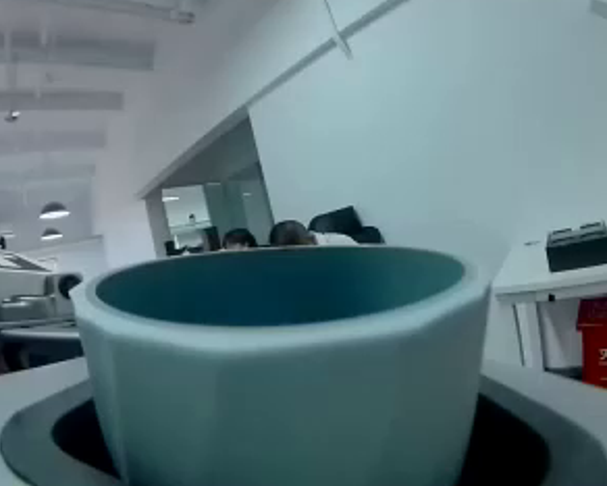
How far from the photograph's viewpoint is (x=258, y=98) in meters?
2.21

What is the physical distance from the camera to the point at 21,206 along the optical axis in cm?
463.6

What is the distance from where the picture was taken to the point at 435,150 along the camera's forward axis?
4.810 feet

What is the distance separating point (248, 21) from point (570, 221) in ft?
8.01

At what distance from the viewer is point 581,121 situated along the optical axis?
3.245 feet

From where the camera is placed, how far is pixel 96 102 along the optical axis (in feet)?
12.75

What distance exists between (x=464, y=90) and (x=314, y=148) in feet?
3.28

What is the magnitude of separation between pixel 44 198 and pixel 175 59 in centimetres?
421.4

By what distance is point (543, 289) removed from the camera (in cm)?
81.1

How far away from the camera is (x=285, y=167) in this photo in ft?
7.27

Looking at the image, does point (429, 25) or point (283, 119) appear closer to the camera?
point (429, 25)

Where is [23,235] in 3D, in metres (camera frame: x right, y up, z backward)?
(-5.415, -0.069, -4.918)

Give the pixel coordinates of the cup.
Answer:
(283, 422)

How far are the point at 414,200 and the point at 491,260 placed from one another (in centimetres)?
49.7

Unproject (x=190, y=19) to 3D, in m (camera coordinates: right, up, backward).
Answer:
(-1.106, 2.122, -2.438)

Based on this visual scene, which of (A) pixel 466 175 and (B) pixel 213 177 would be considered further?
(B) pixel 213 177

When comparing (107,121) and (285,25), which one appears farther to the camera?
(107,121)

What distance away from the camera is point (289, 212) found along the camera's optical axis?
2.31 meters
